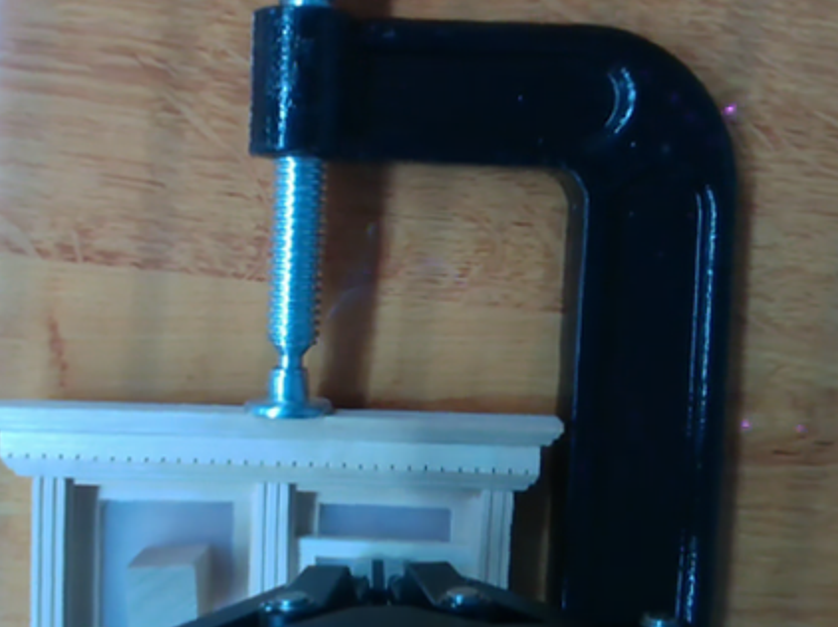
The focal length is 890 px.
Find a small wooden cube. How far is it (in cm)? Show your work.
Pixel: (169, 572)
Endpoints: (126, 590), (209, 590)
Span in pixels = 209 − 126 = 83 px
Real span ≈ 2.3 cm
Distance from the camera = focal length × real span / span in pixels = 890 × 2.3 / 83 = 24.7 cm
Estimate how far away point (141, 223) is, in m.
0.264
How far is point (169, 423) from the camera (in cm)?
24.7
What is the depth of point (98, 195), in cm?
26.3
